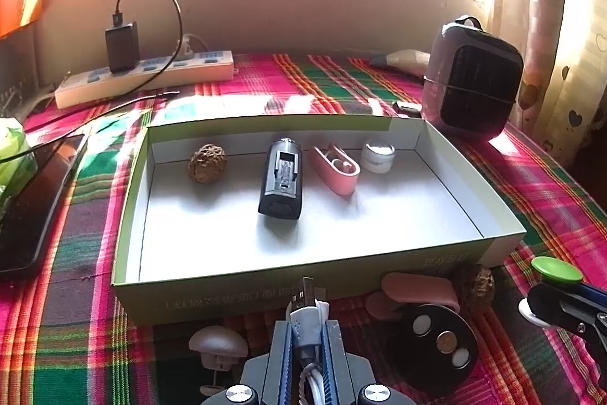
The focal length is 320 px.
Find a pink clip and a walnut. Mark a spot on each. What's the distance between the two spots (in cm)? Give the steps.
Pink clip: pixel (335, 168), depth: about 23.7 cm
Walnut: pixel (208, 163), depth: about 20.5 cm
Difference in the image plane: about 8.9 cm
Depth difference = 23.7 - 20.5 = 3.2 cm
Total distance = sqrt(difference in the image plane^2 + depth difference^2) = sqrt(8.9^2 + 3.2^2) = 9.5 cm
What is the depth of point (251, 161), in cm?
24.4
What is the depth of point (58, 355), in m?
0.126
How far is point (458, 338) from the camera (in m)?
0.141
